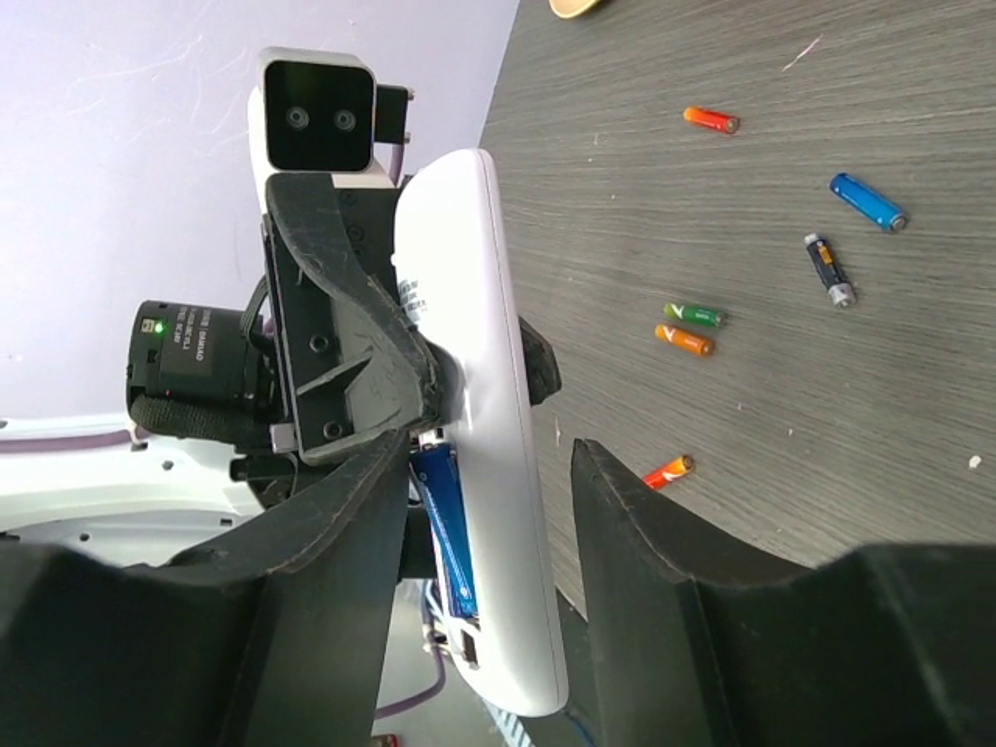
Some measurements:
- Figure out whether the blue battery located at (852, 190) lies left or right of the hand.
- right
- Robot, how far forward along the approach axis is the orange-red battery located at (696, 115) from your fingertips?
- 29.1 cm
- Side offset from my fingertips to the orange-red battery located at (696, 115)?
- right 12.6 cm
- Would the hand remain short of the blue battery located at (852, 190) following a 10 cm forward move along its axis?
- yes
